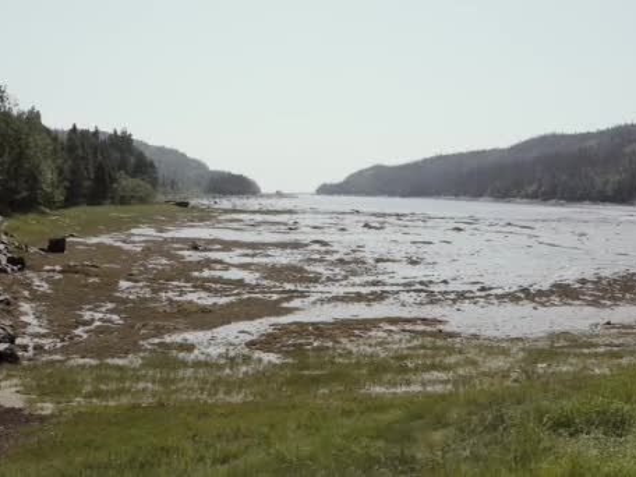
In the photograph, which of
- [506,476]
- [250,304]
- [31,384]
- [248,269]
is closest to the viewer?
[506,476]

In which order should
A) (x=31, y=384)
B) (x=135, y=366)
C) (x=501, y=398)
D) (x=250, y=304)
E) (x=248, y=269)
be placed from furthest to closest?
(x=248, y=269), (x=250, y=304), (x=135, y=366), (x=31, y=384), (x=501, y=398)

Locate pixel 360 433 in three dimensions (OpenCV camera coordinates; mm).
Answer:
(1020, 4702, 14501)

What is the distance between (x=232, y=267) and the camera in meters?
58.5

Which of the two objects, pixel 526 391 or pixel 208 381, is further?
pixel 208 381

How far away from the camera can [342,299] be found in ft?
146

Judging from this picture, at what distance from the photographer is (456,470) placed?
1065 centimetres

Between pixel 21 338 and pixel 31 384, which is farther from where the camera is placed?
pixel 21 338

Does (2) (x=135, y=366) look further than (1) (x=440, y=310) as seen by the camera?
No

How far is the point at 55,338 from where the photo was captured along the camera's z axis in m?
29.4

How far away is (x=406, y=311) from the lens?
4042cm

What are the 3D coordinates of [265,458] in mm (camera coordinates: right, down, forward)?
(-1143, 4785, 12965)

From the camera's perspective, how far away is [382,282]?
5305cm

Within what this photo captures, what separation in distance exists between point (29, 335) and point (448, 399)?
71.3 ft

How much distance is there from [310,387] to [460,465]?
37.0ft

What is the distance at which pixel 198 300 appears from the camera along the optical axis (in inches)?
1645

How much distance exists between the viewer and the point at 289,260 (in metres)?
65.4

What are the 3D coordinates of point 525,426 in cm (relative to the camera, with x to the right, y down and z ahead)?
(451, 410, 1330)

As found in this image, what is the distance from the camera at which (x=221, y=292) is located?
45363 millimetres

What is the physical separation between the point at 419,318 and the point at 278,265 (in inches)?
968

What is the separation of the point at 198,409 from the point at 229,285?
3111 centimetres

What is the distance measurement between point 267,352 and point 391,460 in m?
16.7

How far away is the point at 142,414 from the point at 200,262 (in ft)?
142
